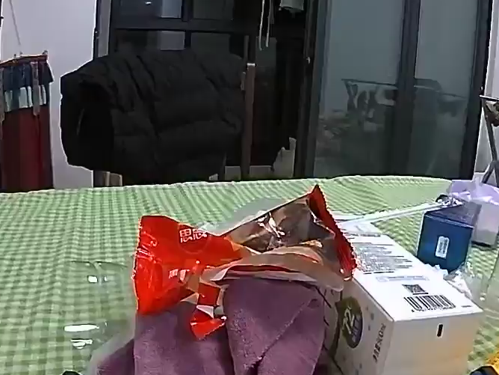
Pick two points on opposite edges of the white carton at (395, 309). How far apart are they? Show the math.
Physical size: about 9.4 cm
Opposite edges: (334, 317), (472, 300)
Size in the image = sqrt((472 - 334)^2 + (317 - 300)^2) = 139 px
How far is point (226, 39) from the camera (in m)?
3.463
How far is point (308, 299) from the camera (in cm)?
28.7
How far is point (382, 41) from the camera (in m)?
2.291
